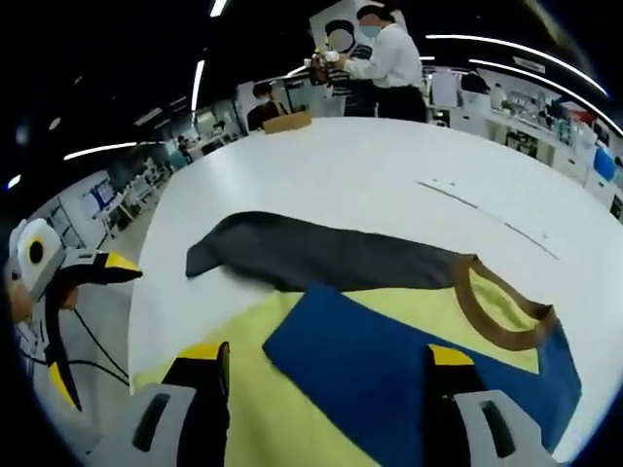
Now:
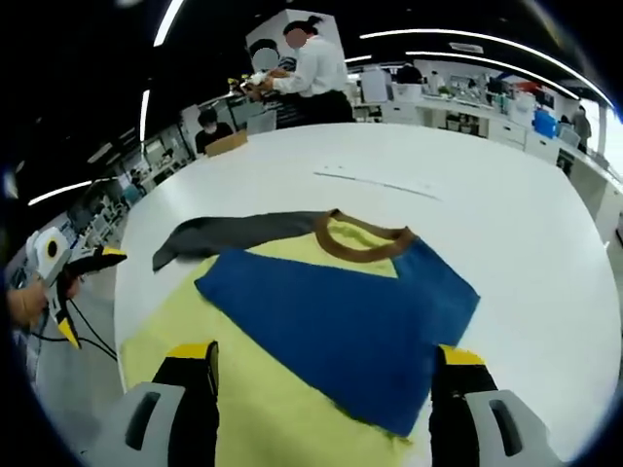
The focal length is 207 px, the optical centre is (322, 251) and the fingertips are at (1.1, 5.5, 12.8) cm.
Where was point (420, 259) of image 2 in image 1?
[555, 349]
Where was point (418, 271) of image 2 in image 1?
[553, 366]
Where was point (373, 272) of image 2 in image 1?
[520, 366]
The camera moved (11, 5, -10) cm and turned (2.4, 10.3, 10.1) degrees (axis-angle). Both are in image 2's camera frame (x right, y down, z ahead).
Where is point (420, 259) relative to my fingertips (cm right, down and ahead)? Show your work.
Same point in image 1: (555, 349)
Lens distortion: too large to triangulate
Estimated depth ≈ 21.2 cm
Right of the camera ≈ 10.9 cm
Down from the camera ≈ 0.9 cm
Offset = (right, down, depth) - fingertips = (10.9, 0.9, 21.2) - (1.1, 5.5, 12.8) = (9.8, -4.6, 8.4) cm
Between the fingers? no
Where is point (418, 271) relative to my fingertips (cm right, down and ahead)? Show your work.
Same point in image 1: (553, 366)
Lens distortion: too large to triangulate
Estimated depth ≈ 20.2 cm
Right of the camera ≈ 10.2 cm
Down from the camera ≈ 2.2 cm
Offset = (right, down, depth) - fingertips = (10.2, 2.2, 20.2) - (1.1, 5.5, 12.8) = (9.1, -3.3, 7.4) cm
Between the fingers? no
